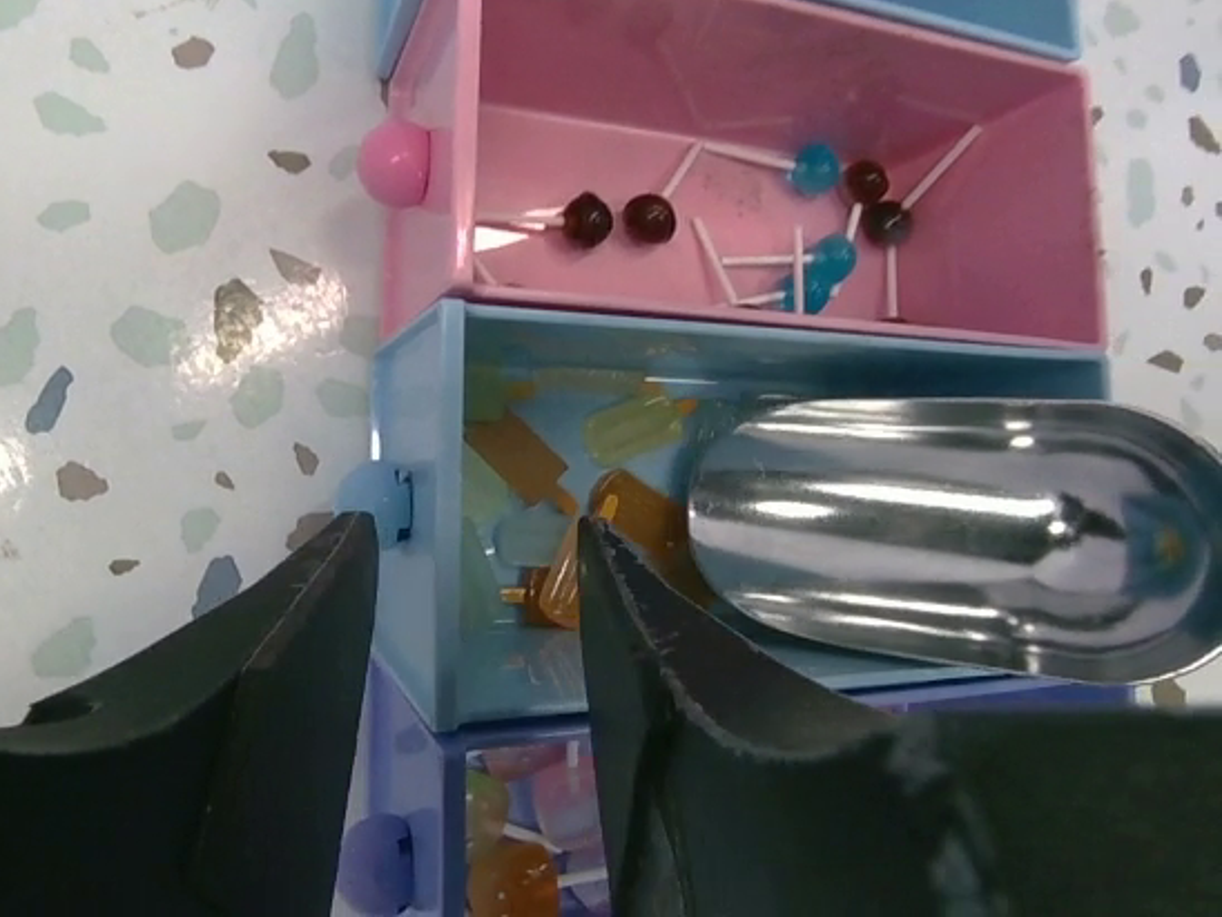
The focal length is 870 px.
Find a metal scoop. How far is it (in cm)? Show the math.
Pixel: (1015, 536)
Edge pixels: (953, 660), (959, 399)
Span in the image = sqrt((959 - 953)^2 + (660 - 399)^2) = 261 px
Actual span: about 6.0 cm
Distance from the camera = focal length * actual span / span in the image = 870 * 6.0 / 261 = 20.0 cm
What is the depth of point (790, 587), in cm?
21.3
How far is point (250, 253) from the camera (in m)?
0.218
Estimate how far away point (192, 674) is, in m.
0.081
